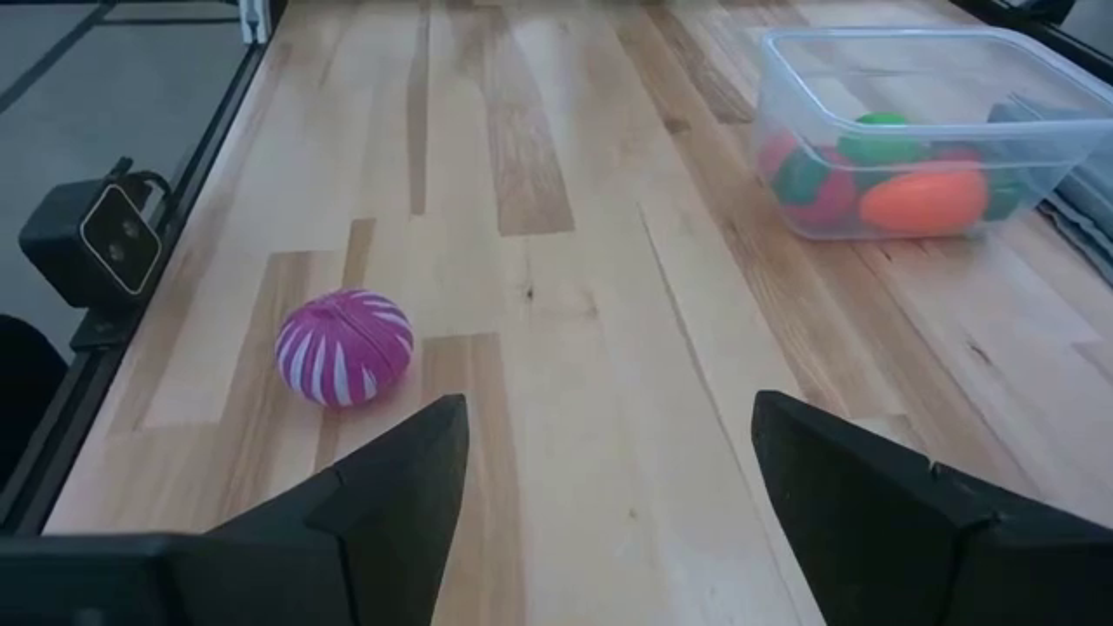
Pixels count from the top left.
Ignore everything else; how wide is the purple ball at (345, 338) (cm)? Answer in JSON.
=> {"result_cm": 5.4}
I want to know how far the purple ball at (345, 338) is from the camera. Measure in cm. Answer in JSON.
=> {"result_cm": 22.9}
